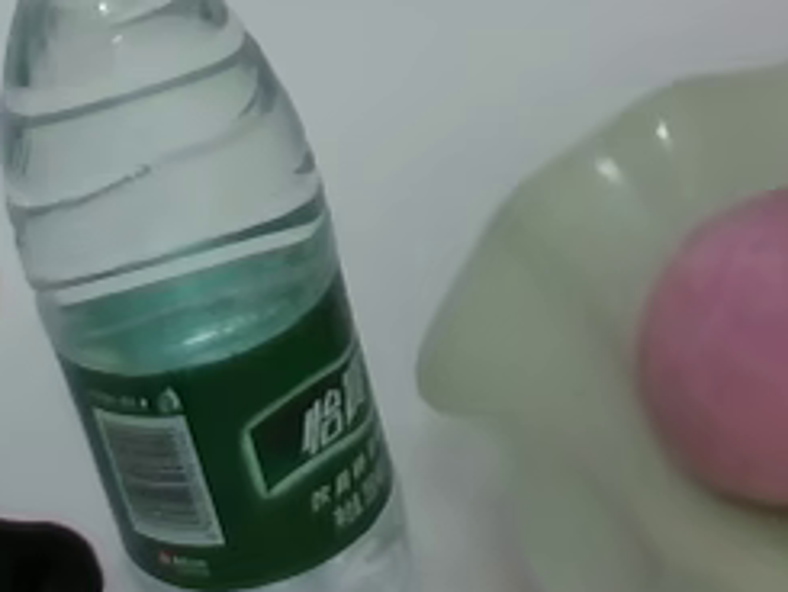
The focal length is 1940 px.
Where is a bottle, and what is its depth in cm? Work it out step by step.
Location: (172, 268)
Edge pixels: (35, 291), (327, 203)
Size in pixels = sqrt((327 - 35)^2 + (291 - 203)^2) = 305 px
Real size ≈ 5.8 cm
Depth = focal length * real size / size in pixels = 1940 * 5.8 / 305 = 36.9 cm
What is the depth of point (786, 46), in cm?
57.4
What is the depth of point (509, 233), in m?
0.42
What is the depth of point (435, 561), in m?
0.42
